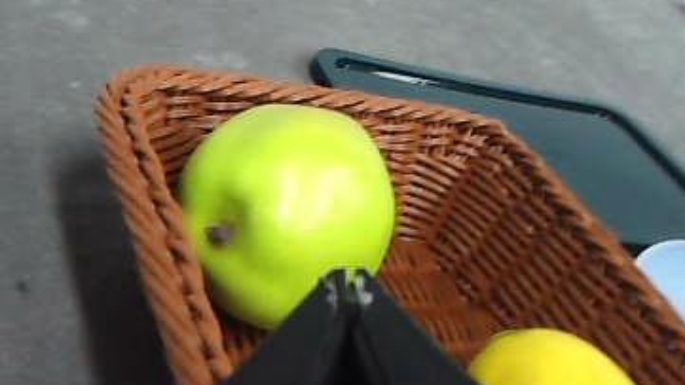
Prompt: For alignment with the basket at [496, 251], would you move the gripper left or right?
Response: right

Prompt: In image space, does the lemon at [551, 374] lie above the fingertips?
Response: no

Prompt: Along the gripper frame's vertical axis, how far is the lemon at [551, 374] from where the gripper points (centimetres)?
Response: down by 8.9

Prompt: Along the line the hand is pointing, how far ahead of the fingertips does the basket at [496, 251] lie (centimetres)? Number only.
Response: 21.1

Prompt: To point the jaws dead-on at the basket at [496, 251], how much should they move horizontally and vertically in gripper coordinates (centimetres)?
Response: right by 6.3, down by 10.8

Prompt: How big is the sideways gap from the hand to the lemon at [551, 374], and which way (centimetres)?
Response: right by 6.1

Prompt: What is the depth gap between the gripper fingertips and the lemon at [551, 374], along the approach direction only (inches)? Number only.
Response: 4.0

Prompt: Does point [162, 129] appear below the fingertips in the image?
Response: no

